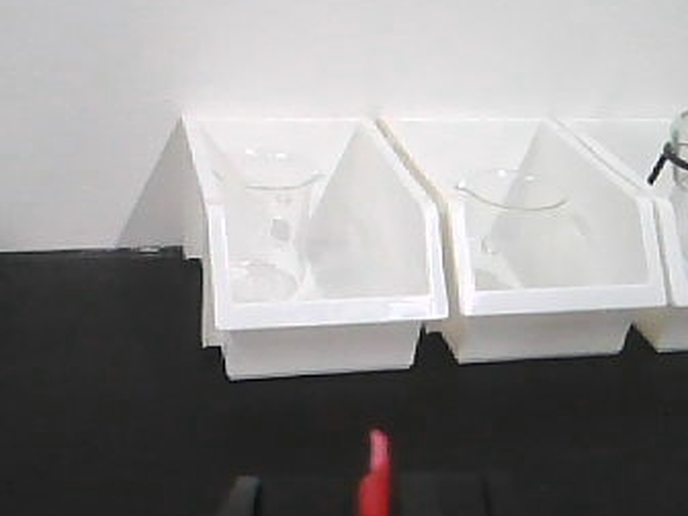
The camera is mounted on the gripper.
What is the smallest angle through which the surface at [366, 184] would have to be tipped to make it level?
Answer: 79°
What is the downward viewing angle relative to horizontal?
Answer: 27°
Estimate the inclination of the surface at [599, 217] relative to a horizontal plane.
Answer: 76°
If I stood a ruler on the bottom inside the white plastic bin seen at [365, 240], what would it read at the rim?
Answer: 106 mm
